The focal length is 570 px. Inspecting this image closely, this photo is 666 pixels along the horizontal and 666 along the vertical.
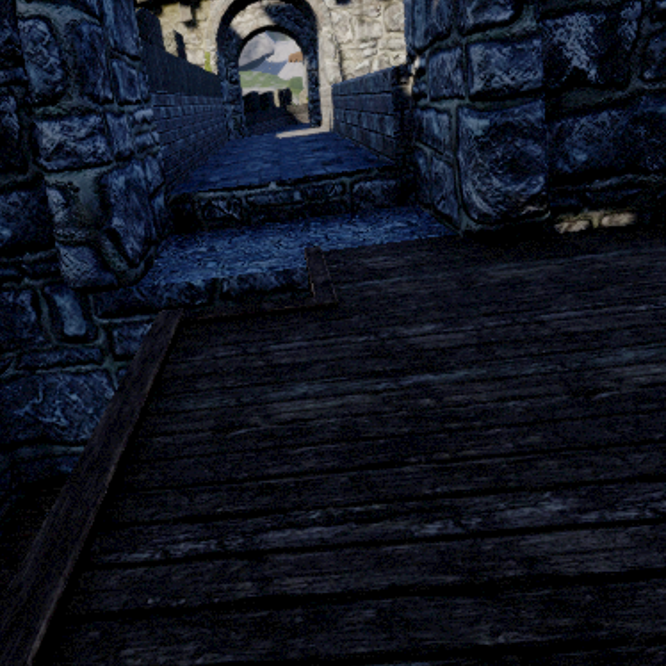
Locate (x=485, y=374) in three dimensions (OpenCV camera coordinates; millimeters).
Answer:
(677, 182, 2759)

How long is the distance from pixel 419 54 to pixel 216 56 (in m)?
10.8

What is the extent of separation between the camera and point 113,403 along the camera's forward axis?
261cm

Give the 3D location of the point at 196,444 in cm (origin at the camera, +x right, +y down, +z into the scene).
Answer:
(-58, 46, 237)

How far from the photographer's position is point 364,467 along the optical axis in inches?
86.1

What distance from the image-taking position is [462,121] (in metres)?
4.58

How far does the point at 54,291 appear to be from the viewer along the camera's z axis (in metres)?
4.62

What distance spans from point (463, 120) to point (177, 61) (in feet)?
17.8

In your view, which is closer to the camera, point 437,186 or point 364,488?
point 364,488

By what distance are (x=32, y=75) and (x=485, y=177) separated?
342 centimetres

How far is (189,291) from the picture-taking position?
4.75 m

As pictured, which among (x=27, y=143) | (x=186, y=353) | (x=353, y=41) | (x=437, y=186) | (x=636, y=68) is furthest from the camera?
(x=353, y=41)

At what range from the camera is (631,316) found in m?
3.24

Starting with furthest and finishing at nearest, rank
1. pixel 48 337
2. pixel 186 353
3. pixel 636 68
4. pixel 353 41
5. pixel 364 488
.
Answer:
pixel 353 41, pixel 48 337, pixel 636 68, pixel 186 353, pixel 364 488

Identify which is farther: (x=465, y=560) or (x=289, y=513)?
(x=289, y=513)

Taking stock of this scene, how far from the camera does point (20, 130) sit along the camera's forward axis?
410 cm

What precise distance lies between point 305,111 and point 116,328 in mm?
30789

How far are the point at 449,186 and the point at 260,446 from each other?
11.7ft

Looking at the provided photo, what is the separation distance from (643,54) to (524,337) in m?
2.74

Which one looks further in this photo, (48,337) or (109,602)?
(48,337)

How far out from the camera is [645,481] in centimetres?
202

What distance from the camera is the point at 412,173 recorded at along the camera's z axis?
21.2 feet

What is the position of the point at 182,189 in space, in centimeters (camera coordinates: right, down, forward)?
(-184, -174, 661)
